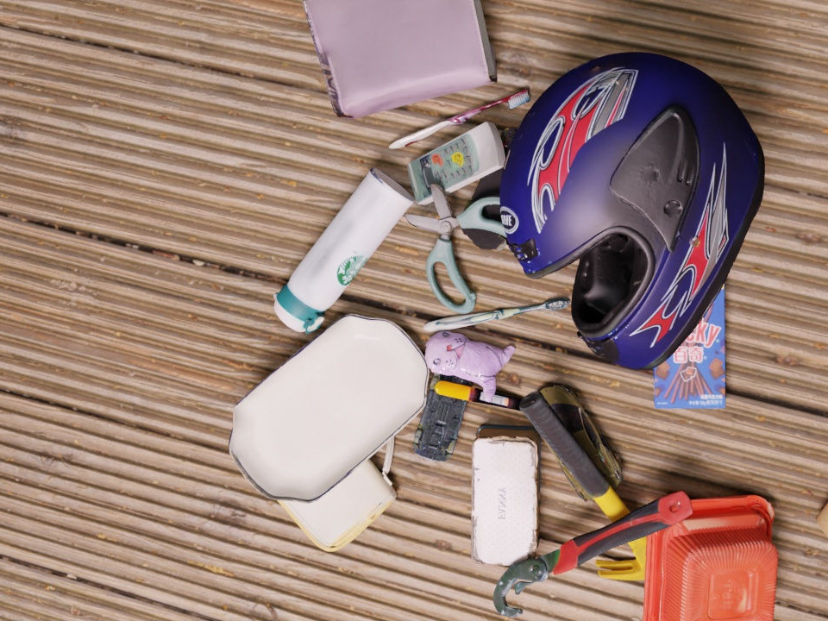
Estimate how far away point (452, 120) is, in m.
0.97
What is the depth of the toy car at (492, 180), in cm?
96.7
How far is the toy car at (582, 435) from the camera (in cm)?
99.4
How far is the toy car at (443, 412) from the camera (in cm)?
101.8
